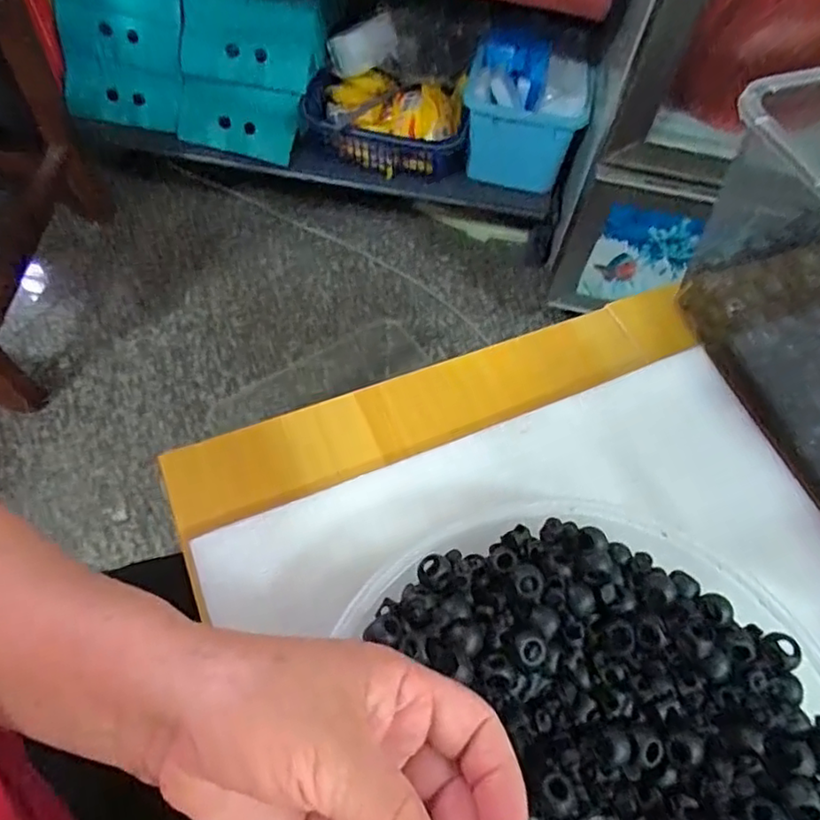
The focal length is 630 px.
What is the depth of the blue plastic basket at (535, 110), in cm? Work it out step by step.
Edges: (523, 29), (523, 191)
True size: about 29.2 cm
Size in pixels = 191 - 29 = 162 px
Distance from the camera = focal length * true size / size in pixels = 630 * 29.2 / 162 = 113.6 cm
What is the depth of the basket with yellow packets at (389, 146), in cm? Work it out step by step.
Edges: (301, 108), (465, 156)
True size: about 29.3 cm
Size in pixels = sqrt((465 - 301)^2 + (156 - 108)^2) = 171 px
Distance from the camera = focal length * true size / size in pixels = 630 * 29.3 / 171 = 107.9 cm
